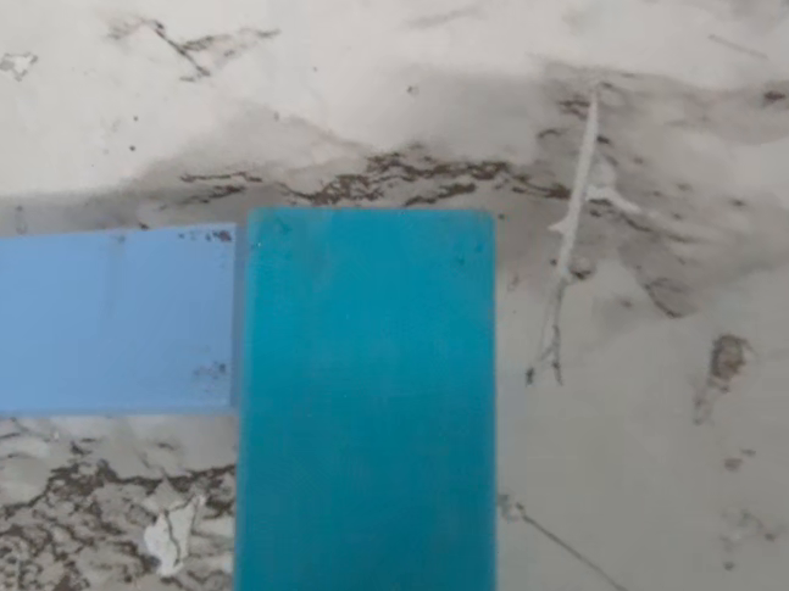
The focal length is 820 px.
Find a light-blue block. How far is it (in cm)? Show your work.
Position in the image: (51, 323)
Opposite edges: (67, 234), (70, 414)
Size in pixels = √((70 − 67)² + (414 − 234)²) = 180 px
Real size ≈ 2.8 cm
Distance from the camera = focal length × real size ÷ size in pixels = 820 × 2.8 ÷ 180 = 12.8 cm
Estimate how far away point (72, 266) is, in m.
0.138
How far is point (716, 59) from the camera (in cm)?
14.0
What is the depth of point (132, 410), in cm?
13.2
